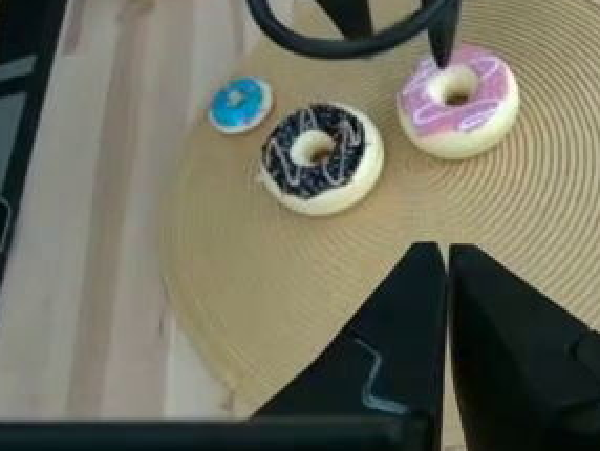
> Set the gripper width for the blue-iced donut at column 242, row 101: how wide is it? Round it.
roughly 5 centimeters
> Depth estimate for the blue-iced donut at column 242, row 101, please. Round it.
roughly 51 centimeters
